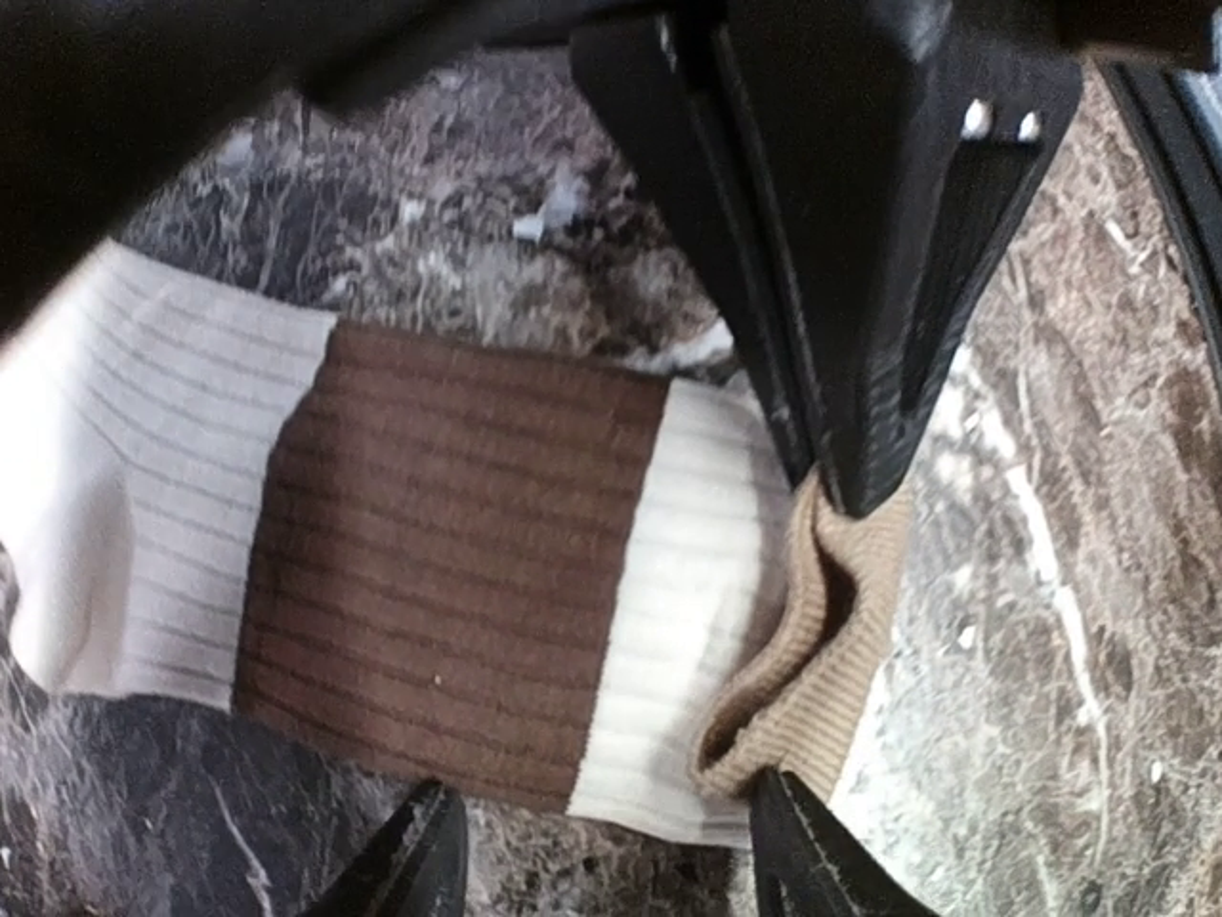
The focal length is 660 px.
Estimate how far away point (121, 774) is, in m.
0.099
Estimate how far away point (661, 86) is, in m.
0.063
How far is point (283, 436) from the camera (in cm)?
11.1
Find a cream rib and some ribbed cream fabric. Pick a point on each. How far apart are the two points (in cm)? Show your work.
Cream rib: at (701, 587), depth: about 10.3 cm
Ribbed cream fabric: at (787, 715), depth: about 9.4 cm
Offset across the image: about 2.3 cm
Depth offset = 10.3 - 9.4 = 0.9 cm
Distance = sqrt(offset across the image^2 + depth offset^2) = sqrt(2.3^2 + 0.9^2) = 2.5 cm
